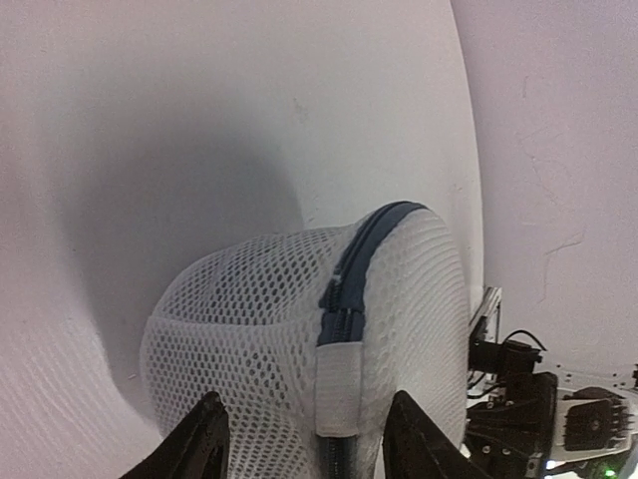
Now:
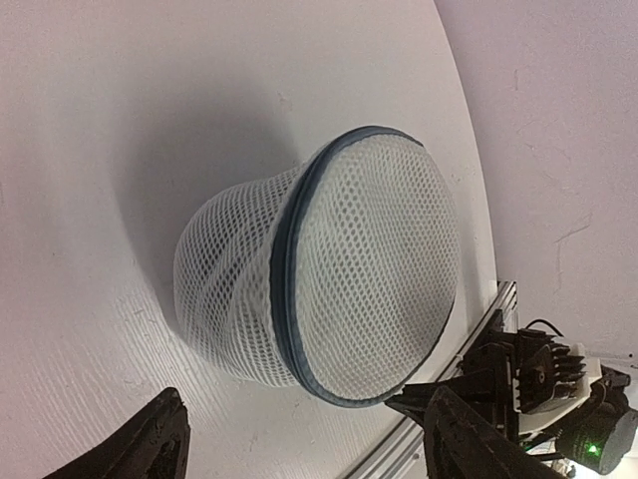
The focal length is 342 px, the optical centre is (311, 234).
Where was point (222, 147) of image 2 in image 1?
[227, 172]
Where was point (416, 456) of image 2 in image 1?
hidden
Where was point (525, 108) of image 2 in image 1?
[531, 117]
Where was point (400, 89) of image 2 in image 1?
[414, 93]
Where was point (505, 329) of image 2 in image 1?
[488, 337]
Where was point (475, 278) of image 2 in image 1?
[465, 288]
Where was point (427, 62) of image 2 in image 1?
[439, 61]
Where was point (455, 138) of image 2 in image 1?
[459, 144]
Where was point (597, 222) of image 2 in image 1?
[589, 239]
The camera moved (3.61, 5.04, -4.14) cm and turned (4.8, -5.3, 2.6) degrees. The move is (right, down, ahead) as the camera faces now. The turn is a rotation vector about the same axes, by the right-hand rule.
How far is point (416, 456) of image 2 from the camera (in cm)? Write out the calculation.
Match in image 1: hidden, so can't triangulate
Estimated depth ≈ 42.6 cm
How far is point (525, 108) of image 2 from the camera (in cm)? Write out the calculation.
Match in image 1: (531, 117)
Lens distortion: too large to triangulate
Estimated depth ≈ 56.1 cm
